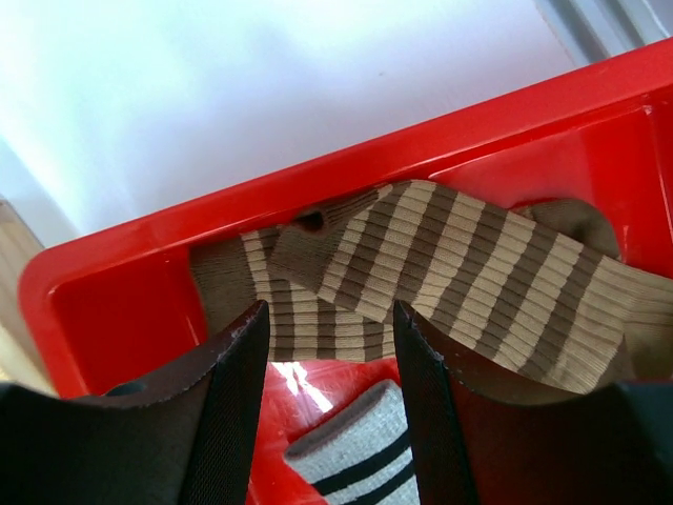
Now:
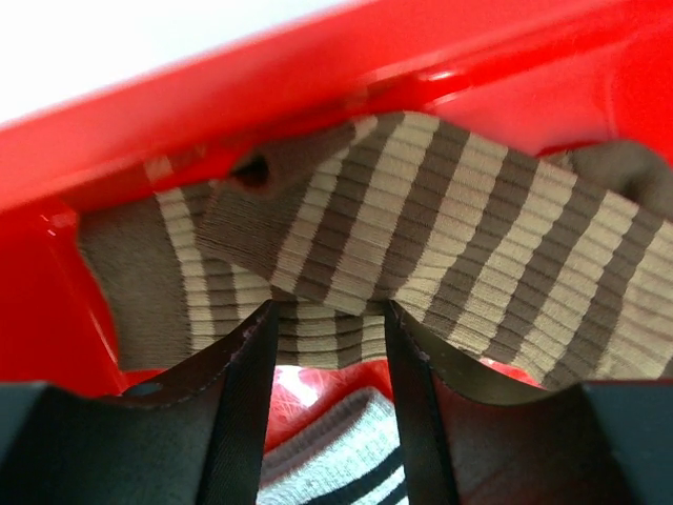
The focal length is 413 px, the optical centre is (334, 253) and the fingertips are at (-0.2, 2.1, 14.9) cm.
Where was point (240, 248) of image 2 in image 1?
[297, 270]
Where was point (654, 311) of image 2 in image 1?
[600, 323]
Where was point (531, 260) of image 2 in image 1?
[506, 282]
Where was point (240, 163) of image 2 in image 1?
[300, 213]
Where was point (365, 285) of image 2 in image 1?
[385, 298]
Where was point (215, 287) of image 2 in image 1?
[278, 300]
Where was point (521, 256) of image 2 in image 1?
[498, 279]
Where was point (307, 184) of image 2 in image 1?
[345, 227]
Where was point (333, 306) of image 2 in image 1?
[362, 313]
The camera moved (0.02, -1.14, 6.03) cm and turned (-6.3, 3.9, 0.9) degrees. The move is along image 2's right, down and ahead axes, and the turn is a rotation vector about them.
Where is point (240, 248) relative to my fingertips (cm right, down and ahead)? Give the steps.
Same point in image 1: (297, 270)
Lens distortion: small
Corrected for the turn = (297, 270) rotated by (6.3, -3.9, -0.9) degrees = (268, 225)
Parallax in x = 268 - 240 = 28 px
Pixels from centre = 268 - 334 = -66 px
Depth = (focal length * move right - pixels from centre * move ahead) / parallax = (413 * 0.02 - (-66) * 6.03) / 28 = (8.26 - (-397.98)) / 28 = 406.24 / 28 = 14.5 cm
Right of the camera = (x - centre x) * depth / focal length = (240 - 334) * 14.5 / 413 = -3.3 cm
Down from the camera = (y - centre y) * depth / focal length = (248 - 253) * 14.5 / 413 = -0.2 cm
Offset = (right, down, depth) - fingertips = (-3.3, -0.2, 14.5) - (-0.2, 2.1, 14.9) = (-3.1, -2.3, -0.4) cm
If I closed now, would that point be between the fingertips? maybe
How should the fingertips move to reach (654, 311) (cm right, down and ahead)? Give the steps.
Same point in image 1: (600, 323)
Lens distortion: small
Corrected for the turn = (600, 323) rotated by (6.3, -3.9, -0.9) degrees = (560, 271)
Parallax in x = 560 - 654 = -94 px
Pixels from centre = 560 - 334 = 226 px
Depth = (focal length * move right - pixels from centre * move ahead) / parallax = (413 * 0.02 - 226 * 6.03) / (-94) = (8.26 - 1362.78) / (-94) = -1354.52 / (-94) = 14.4 cm
Right of the camera ~ 11.3 cm
Down from the camera ~ 2.1 cm
Offset = (right, down, depth) - fingertips = (11.3, 2.1, 14.4) - (-0.2, 2.1, 14.9) = (11.5, 0.0, -0.5) cm
If I closed now, would that point be between the fingertips? no
